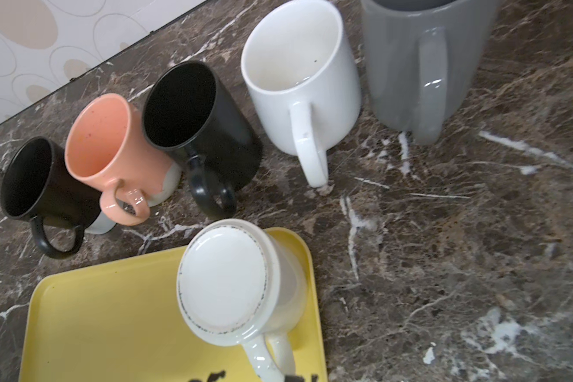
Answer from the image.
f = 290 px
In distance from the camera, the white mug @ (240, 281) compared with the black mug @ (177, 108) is closer.
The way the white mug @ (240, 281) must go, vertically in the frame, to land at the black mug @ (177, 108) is up.
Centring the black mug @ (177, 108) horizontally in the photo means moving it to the right.
